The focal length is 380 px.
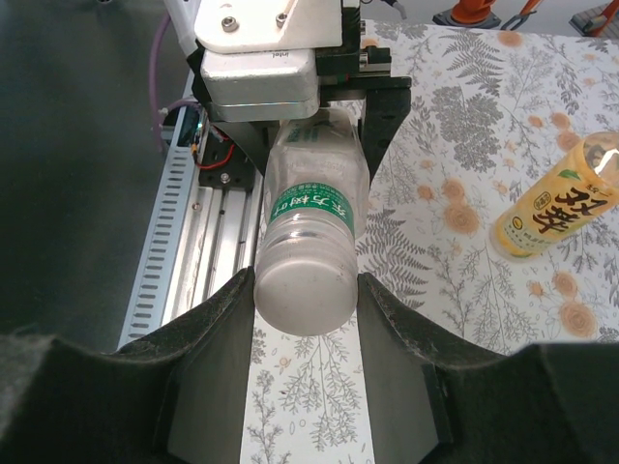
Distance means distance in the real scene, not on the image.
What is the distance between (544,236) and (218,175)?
383mm

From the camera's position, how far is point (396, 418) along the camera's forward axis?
0.08 meters

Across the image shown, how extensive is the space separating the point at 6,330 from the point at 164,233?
19.1 cm

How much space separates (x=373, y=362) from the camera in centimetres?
11.1

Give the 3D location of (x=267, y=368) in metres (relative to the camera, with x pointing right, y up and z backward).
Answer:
(-0.046, -0.146, -0.401)

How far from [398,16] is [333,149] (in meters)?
0.63

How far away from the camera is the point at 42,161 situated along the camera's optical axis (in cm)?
49.4

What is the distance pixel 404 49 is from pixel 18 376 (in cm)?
67.7

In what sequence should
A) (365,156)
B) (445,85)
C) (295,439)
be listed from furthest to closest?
(445,85), (295,439), (365,156)

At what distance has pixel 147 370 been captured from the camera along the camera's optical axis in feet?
0.17

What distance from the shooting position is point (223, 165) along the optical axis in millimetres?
492

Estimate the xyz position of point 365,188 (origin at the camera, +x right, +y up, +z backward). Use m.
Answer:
(0.030, 0.024, -0.211)

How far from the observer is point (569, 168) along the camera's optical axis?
33.5 cm

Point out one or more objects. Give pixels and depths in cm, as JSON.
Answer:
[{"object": "amber-yellow bottle", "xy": [555, 209], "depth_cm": 36.1}]

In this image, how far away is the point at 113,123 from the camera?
0.53m

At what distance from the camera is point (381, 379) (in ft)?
0.33

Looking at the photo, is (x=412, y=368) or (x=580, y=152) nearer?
(x=412, y=368)

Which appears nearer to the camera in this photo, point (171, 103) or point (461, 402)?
point (461, 402)
